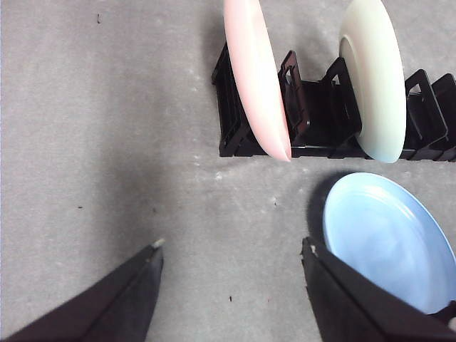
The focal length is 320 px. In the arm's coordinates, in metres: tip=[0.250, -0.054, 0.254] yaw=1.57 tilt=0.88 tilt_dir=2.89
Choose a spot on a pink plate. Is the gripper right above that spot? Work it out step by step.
Pink plate: at (256, 79)
Where the gripper would land: (168, 306)
Gap right in the picture ≈ 0.046 m
Gap up in the picture ≈ 0.175 m
Picture right, in the arm's axes = (cos(yaw), sin(yaw)) = (cos(1.57), sin(1.57)) = (0.001, 1.000)
Picture up, in the arm's axes = (-sin(yaw), cos(yaw)) = (-1.000, 0.001)
Move = gap right × picture right + gap up × picture up = 0.046 × (0.001, 1.000) + 0.175 × (-1.000, 0.001) = (-0.175, 0.046) m
New position = tip + move = (0.250, -0.054) + (-0.175, 0.046) = (0.075, -0.008) m
Distance to move = √((-0.175)² + 0.046²) = 0.181 m
Lined up (within 0.02 m)? 0.181 ≥ 0.02, so no
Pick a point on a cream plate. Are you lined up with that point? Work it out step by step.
Cream plate: at (374, 79)
Where the gripper would land: (168, 306)
Gap right in the picture ≈ 0.164 m
Gap up in the picture ≈ 0.194 m
Picture right, in the arm's axes = (cos(yaw), sin(yaw)) = (cos(1.57), sin(1.57)) = (0.001, 1.000)
Picture up, in the arm's axes = (-sin(yaw), cos(yaw)) = (-1.000, 0.001)
Move = gap right × picture right + gap up × picture up = 0.164 × (0.001, 1.000) + 0.194 × (-1.000, 0.001) = (-0.194, 0.164) m
New position = tip + move = (0.250, -0.054) + (-0.194, 0.164) = (0.056, 0.110) m
Distance to move = √((-0.194)² + 0.164²) = 0.254 m
Lined up (within 0.02 m)? 0.254 ≥ 0.02, so no
